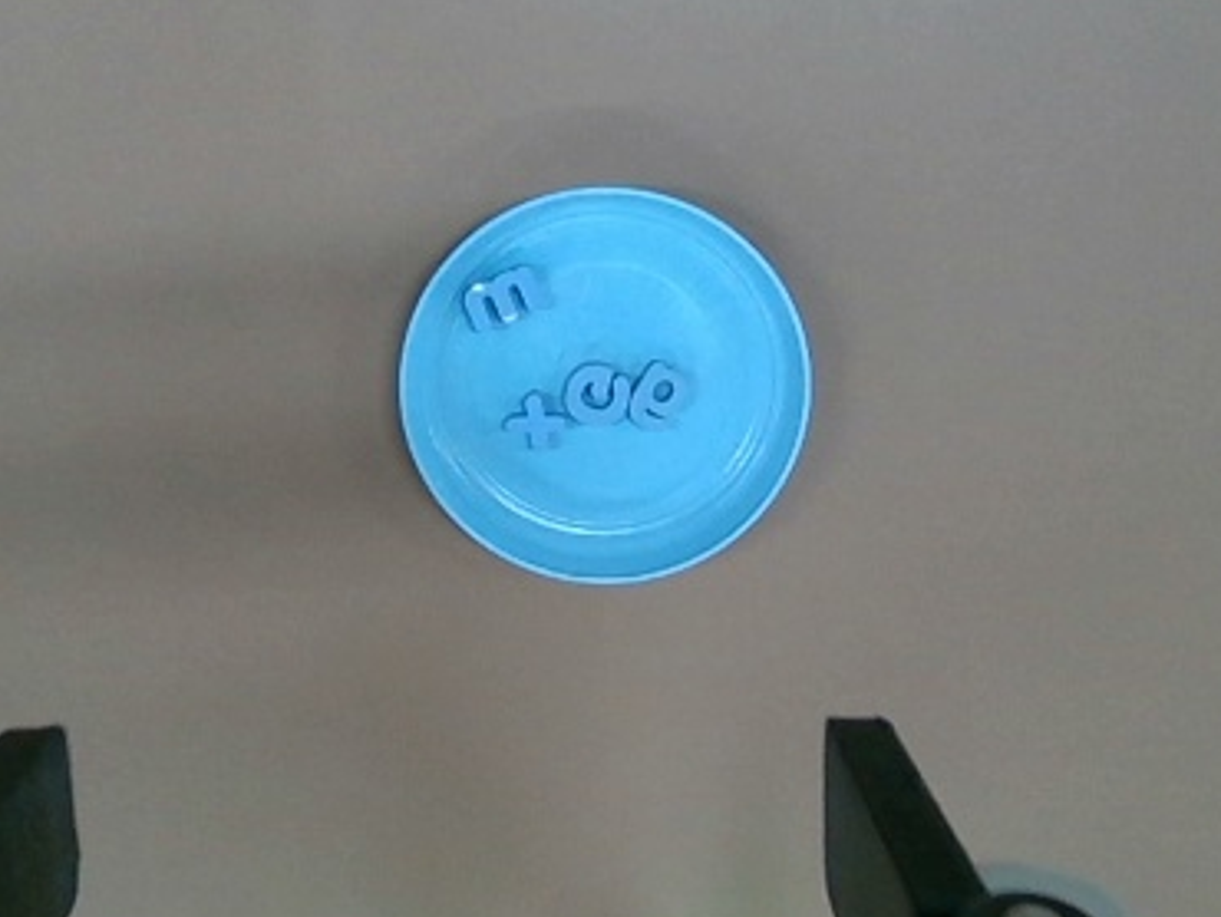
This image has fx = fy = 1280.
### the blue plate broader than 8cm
Yep

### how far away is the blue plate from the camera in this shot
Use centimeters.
63cm

